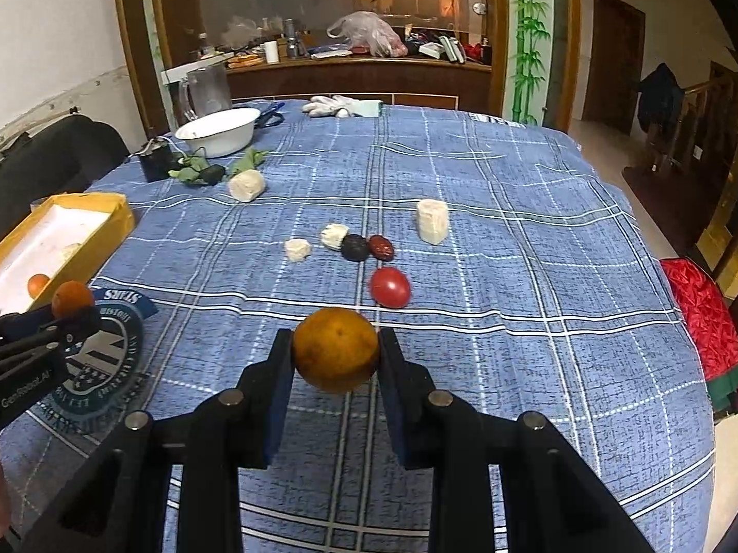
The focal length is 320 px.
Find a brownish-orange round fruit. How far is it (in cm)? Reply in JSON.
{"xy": [335, 343], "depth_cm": 10.2}
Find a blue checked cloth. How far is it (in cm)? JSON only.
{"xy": [544, 304], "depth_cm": 20.2}
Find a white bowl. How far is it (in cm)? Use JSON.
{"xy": [226, 131], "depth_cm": 40.9}
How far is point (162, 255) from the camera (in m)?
0.279
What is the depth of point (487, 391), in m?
0.161
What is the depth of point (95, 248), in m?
0.263
